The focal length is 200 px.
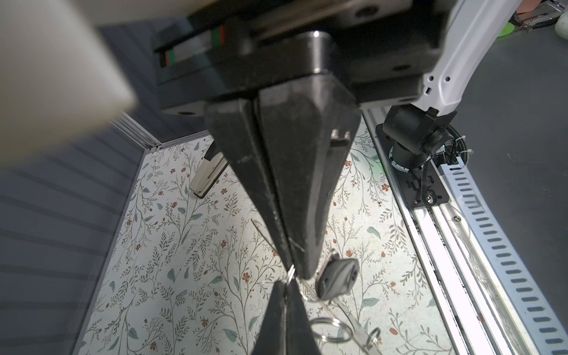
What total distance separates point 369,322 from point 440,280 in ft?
0.421

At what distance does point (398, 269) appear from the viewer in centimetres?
33.5

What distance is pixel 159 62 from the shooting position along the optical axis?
77 millimetres

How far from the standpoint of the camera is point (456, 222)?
34.1cm

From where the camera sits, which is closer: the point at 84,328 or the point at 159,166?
the point at 84,328

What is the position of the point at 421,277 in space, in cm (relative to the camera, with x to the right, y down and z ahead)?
(22.1, 15.0, 32.1)

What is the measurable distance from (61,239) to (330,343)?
625 mm

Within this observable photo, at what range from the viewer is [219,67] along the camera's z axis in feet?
0.209

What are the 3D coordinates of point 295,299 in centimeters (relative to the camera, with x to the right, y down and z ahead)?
(0.4, 4.5, 7.9)

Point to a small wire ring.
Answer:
(291, 272)

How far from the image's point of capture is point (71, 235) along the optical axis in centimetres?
48.6

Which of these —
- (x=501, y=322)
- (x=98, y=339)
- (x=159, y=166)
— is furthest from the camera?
(x=159, y=166)

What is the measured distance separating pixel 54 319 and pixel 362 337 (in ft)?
2.086

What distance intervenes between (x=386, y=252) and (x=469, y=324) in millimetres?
129

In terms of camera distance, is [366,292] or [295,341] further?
[366,292]

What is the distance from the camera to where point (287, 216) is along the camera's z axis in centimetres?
7.7

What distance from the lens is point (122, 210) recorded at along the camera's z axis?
2.027 feet

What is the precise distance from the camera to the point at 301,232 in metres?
0.078

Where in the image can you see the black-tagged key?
(336,278)
